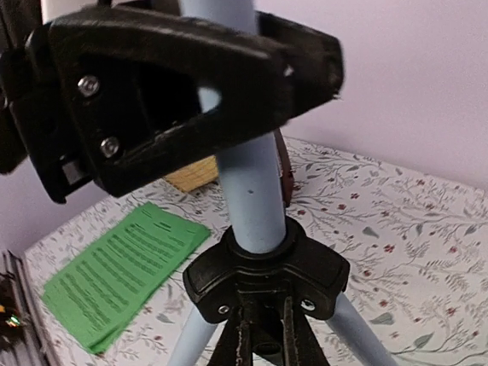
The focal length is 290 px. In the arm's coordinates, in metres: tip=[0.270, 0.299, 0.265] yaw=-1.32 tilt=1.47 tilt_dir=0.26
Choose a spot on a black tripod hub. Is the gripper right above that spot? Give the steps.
Black tripod hub: pixel (265, 293)
Where the gripper would land: (268, 316)
Error right in the picture ≈ 0.000 m
Error up in the picture ≈ 0.005 m
Picture right, in the arm's axes = (cos(yaw), sin(yaw)) = (cos(-1.32), sin(-1.32)) = (0.248, -0.969)
Picture up, in the arm's axes = (-sin(yaw), cos(yaw)) = (0.969, 0.248)
Move = error right × picture right + error up × picture up = 0.000 × (0.248, -0.969) + 0.005 × (0.969, 0.248) = (0.005, 0.001) m
Target = tip + move = (0.270, 0.299) + (0.005, 0.001) = (0.275, 0.300) m
Distance to move = √(0.005² + 0.001²) = 0.005 m
Lined up (within 0.02 m)? 0.005 < 0.02, so yes
